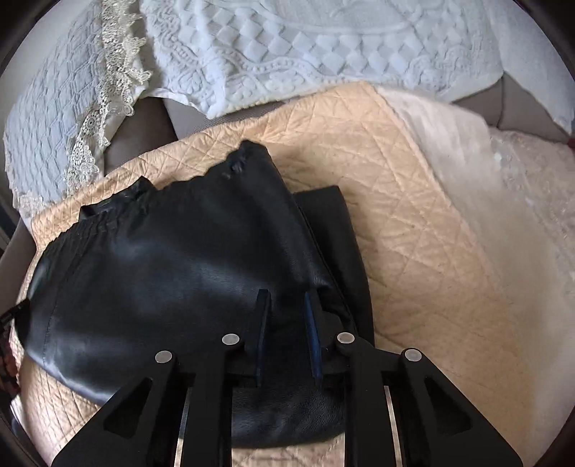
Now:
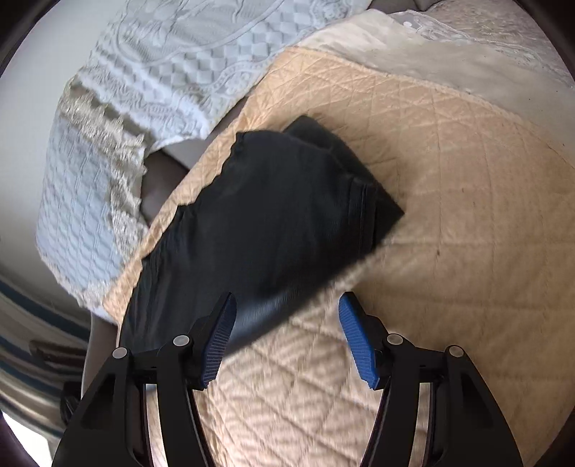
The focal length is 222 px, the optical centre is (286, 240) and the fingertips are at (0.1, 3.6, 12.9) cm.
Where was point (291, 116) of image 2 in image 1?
[319, 169]
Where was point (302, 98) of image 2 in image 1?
[343, 155]
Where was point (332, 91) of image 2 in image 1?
[382, 175]
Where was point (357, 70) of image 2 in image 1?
[423, 171]
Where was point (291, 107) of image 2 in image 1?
[325, 157]
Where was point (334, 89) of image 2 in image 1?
[386, 175]
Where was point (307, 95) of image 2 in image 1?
[351, 156]
